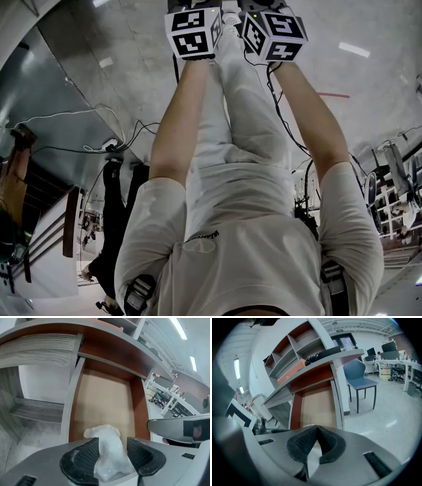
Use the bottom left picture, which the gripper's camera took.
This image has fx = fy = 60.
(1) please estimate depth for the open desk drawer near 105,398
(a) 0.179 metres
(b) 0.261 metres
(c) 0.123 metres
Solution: (a) 0.179 metres
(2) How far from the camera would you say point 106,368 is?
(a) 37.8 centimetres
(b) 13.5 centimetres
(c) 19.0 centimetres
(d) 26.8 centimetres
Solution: (c) 19.0 centimetres
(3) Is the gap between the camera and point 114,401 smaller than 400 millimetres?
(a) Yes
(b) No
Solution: (a) Yes
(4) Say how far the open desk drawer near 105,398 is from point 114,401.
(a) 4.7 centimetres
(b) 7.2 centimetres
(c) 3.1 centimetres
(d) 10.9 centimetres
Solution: (c) 3.1 centimetres
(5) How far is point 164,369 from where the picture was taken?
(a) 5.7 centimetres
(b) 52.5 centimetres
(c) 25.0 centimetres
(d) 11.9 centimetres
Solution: (d) 11.9 centimetres
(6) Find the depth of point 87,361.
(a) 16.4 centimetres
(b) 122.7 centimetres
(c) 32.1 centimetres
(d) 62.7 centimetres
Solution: (a) 16.4 centimetres
